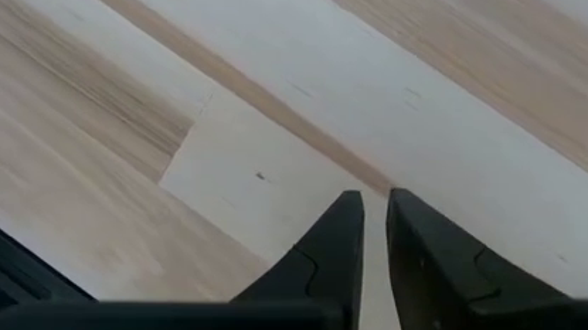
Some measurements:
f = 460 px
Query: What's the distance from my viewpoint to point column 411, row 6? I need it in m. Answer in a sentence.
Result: Along the camera's viewing axis, point column 411, row 6 is 0.140 m out.
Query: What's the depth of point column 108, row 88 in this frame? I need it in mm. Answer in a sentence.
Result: In camera coordinates, point column 108, row 88 has a depth of 167 mm.
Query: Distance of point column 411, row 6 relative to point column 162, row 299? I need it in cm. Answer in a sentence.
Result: The direct distance between point column 162, row 299 and point column 411, row 6 works out to 13.9 cm.
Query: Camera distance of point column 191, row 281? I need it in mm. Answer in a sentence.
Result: From the lens, point column 191, row 281 is about 173 mm away.
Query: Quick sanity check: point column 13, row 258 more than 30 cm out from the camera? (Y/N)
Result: N
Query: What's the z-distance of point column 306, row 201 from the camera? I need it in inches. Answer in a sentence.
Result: Point column 306, row 201 lies at roughly 6.3 in from the camera.
